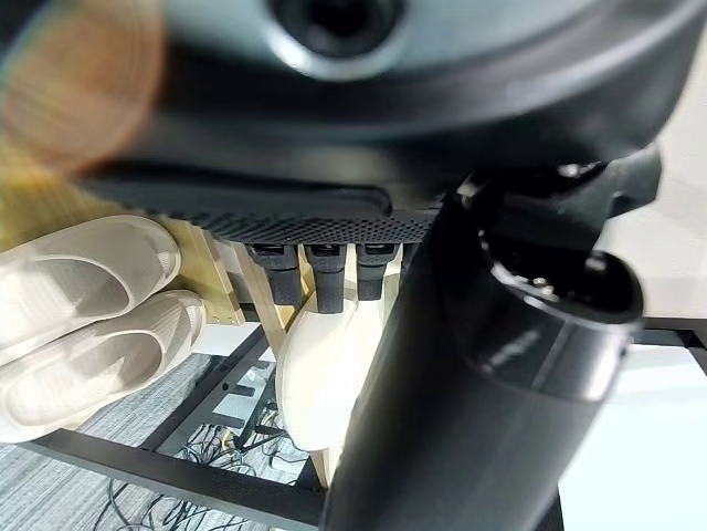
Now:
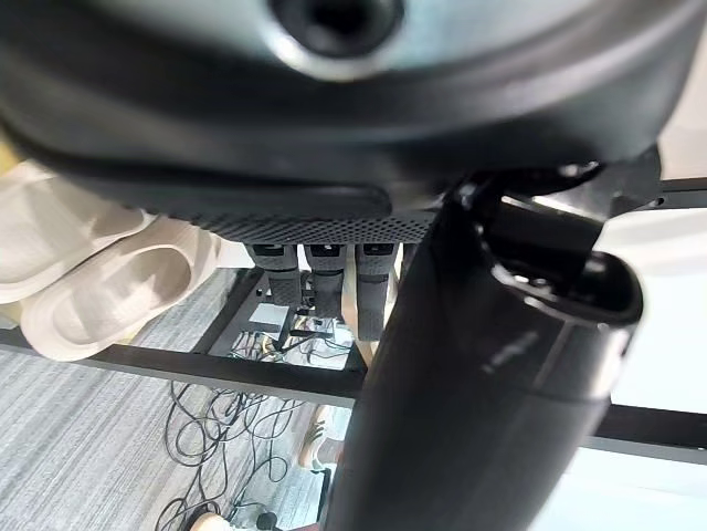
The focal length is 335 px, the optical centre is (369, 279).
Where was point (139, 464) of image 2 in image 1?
out of view
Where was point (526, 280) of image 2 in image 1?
on the gripper
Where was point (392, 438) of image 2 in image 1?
on the gripper
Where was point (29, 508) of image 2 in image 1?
out of view
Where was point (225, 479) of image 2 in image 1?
out of view
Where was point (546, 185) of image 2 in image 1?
on the gripper
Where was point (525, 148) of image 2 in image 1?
on the gripper
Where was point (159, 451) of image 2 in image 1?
out of view
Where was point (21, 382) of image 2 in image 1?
out of view
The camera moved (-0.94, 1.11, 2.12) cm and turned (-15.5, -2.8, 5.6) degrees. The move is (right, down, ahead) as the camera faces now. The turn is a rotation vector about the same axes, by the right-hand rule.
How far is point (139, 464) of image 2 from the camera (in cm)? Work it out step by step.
Same point in image 1: out of view, so can't triangulate
Estimated depth ≈ 83.7 cm
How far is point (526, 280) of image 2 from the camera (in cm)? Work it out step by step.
Same point in image 1: it moves with the camera, so can't triangulate
Estimated depth ≈ 5.2 cm
